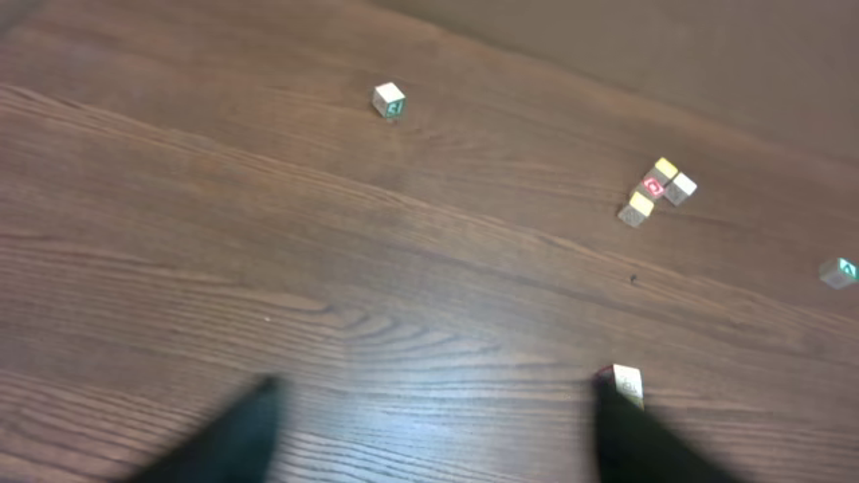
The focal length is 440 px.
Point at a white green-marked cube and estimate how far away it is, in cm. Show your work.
Pixel: (389, 98)
Edge pixels: (375, 87), (402, 113)
Size in the image = √((402 - 375)² + (113 - 87)²) = 37 px
Physical size ≈ 4.9 cm
Distance from the camera = focal length · physical size / size in the image = 440 · 4.9 / 37 = 58.3 cm
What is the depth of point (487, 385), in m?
0.439
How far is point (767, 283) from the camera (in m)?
0.612
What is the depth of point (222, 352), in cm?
39.5
